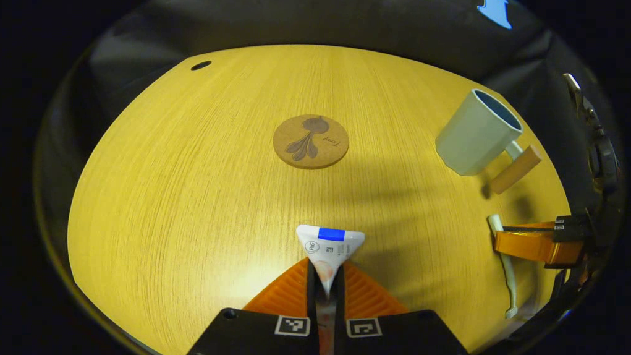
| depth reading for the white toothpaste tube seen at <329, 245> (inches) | 5 |
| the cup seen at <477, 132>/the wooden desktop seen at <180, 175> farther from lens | wooden desktop |
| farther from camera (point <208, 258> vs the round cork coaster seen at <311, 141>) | round cork coaster seen at <311, 141> |
